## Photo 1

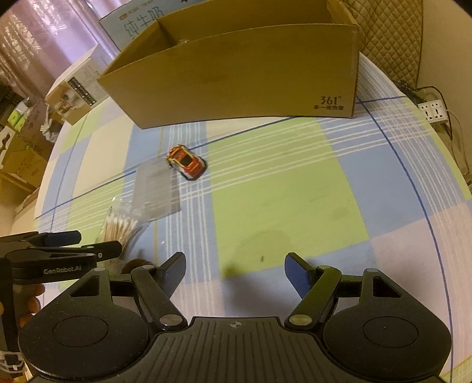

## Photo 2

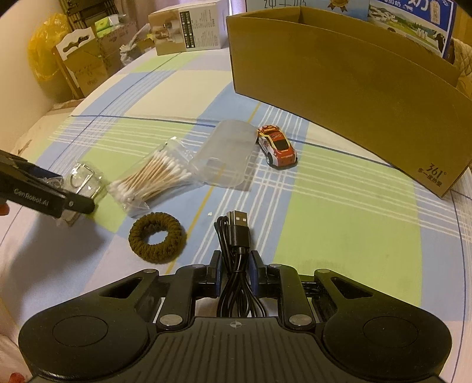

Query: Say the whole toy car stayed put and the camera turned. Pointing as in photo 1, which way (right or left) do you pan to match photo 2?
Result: left
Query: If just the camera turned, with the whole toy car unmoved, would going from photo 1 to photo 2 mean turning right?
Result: no
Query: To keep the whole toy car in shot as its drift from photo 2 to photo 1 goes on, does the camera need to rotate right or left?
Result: left
